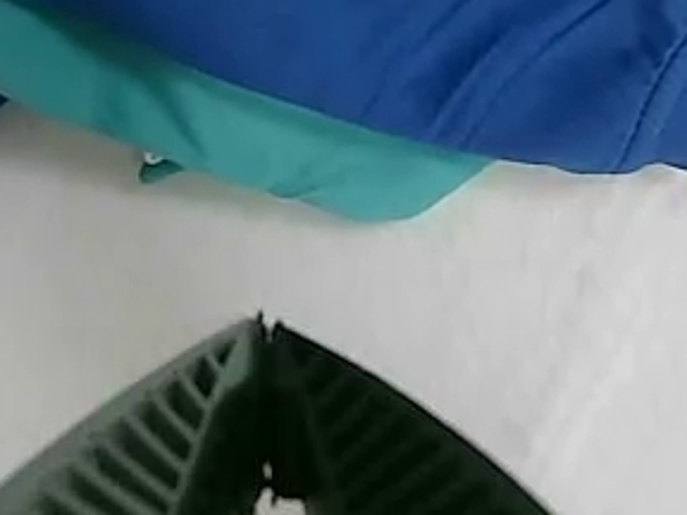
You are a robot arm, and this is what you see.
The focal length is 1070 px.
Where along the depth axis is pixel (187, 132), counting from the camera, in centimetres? 27.0 cm.
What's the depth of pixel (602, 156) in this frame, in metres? 0.263 m.
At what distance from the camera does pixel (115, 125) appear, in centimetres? 27.2 cm.
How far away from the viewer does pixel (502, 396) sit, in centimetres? 28.9 cm.
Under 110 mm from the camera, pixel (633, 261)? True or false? False.
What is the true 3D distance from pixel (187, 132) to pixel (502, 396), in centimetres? 10.8 cm.
